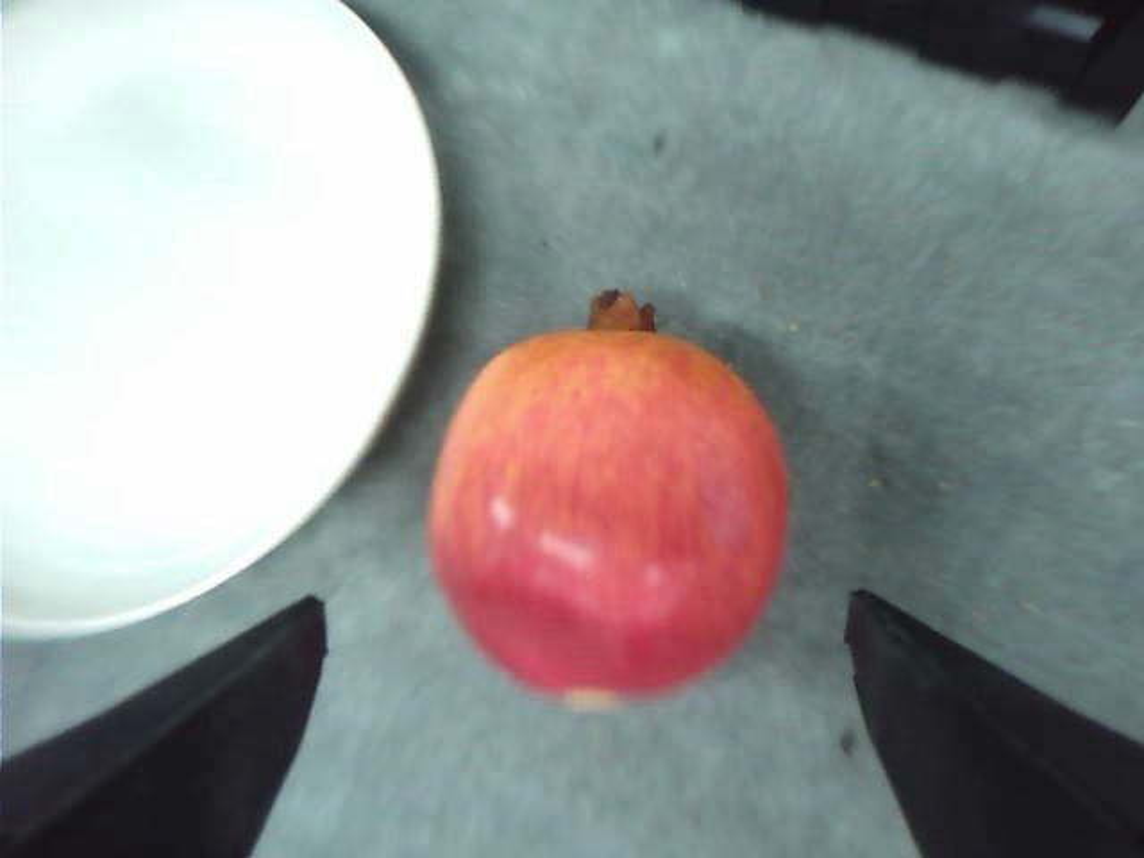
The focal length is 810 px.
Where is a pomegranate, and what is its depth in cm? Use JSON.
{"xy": [608, 512], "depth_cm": 14.3}
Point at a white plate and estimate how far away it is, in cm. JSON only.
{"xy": [181, 304], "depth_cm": 24.8}
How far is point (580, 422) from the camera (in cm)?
15.0
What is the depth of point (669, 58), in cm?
23.7
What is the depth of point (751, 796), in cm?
19.6
